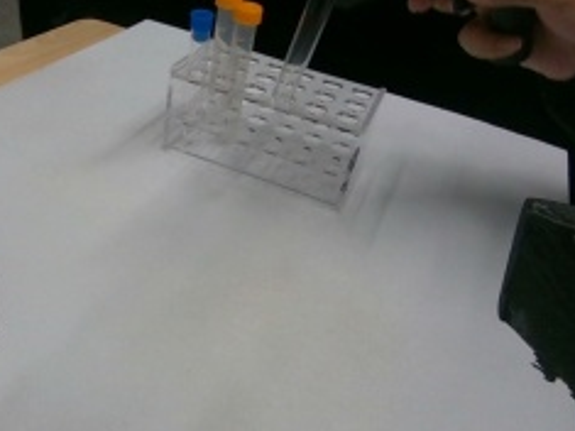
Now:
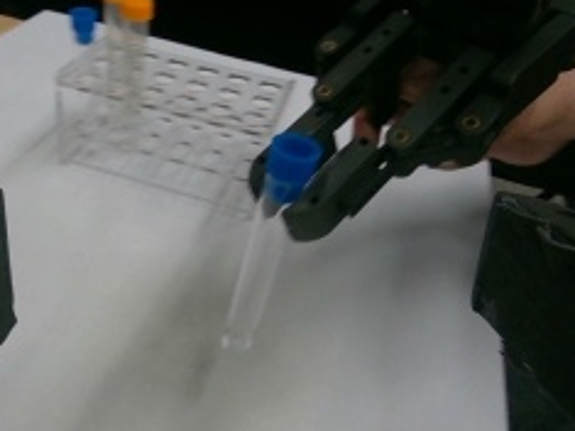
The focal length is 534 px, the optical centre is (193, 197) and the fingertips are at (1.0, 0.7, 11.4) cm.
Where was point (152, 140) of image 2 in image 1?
[249, 132]
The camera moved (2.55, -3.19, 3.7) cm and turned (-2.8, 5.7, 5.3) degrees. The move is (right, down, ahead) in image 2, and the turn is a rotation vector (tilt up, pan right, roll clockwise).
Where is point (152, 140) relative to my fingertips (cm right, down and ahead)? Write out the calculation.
Match in image 1: (249, 132)
Lens distortion: small
Without the rotation = (249, 132) rotated by (2.8, -5.7, -5.3) degrees = (188, 103)
Parallax in y = 103 − 140 = -37 px
Pixels from centre = 103 − 197 = -94 px
Depth = (focal length × move down − pixels from centre × move ahead) ÷ parallax = (534 × (-3.19) − (-94) × 3.7) ÷ (-37) = (-1703.46 − (-347.8)) ÷ (-37) = -1355.66 ÷ (-37) = 36.6 cm
Right of the camera = (x − centre x) × depth ÷ focal length = (152 − 193) × 36.6 ÷ 534 = -2.8 cm
Down from the camera = (y − centre y) × depth ÷ focal length = (140 − 197) × 36.6 ÷ 534 = -3.9 cm
From the fingertips = (right, down, depth) − fingertips = (-2.8, -3.9, 36.6) − (1.0, 0.7, 11.4) = (-3.8, -4.6, 25.2) cm
Between the fingers? no
